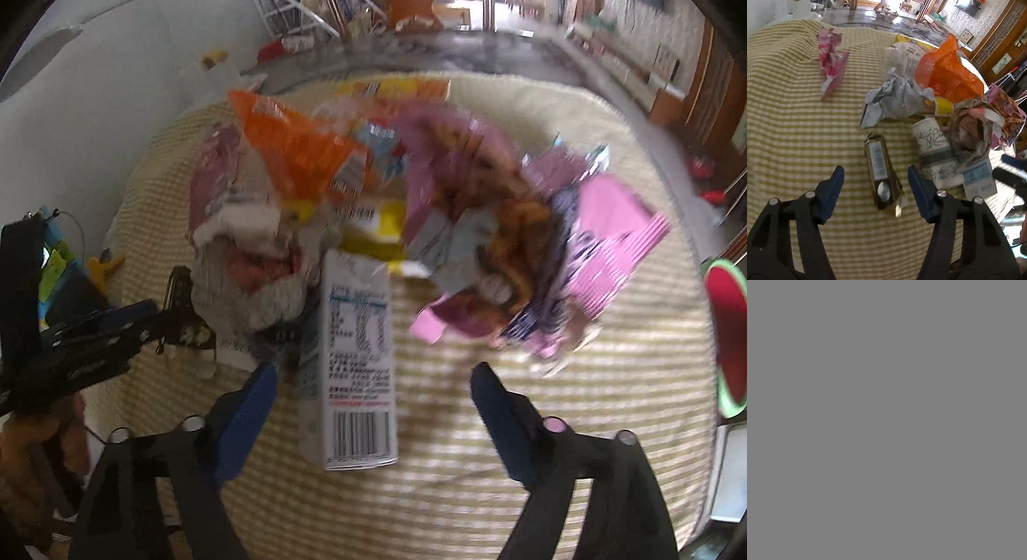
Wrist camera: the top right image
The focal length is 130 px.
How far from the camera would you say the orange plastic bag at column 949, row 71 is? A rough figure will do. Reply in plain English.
Looks like 14 centimetres.
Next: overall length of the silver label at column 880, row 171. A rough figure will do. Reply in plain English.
It's about 4 centimetres long.
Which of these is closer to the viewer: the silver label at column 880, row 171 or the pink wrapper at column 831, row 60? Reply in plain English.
The silver label, it seems.
